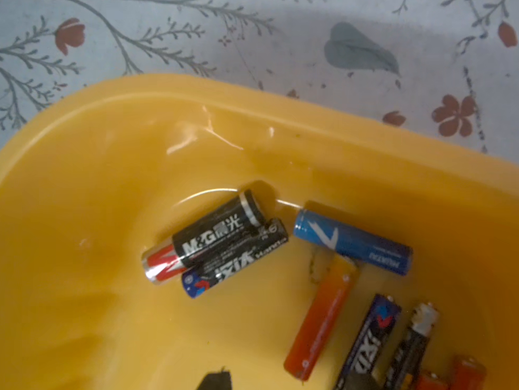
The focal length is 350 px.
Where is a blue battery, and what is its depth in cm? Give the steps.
Pixel: (321, 230)
Edge pixels: (296, 221), (410, 263)
Size in pixels = sqrt((410 - 296)^2 + (263 - 221)^2) = 121 px
Actual size: about 4.3 cm
Depth = focal length * actual size / size in pixels = 350 * 4.3 / 121 = 12.4 cm
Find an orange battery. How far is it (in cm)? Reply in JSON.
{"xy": [342, 272], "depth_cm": 13.0}
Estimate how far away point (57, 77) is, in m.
0.164
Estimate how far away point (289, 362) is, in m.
0.130
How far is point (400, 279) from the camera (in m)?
0.134
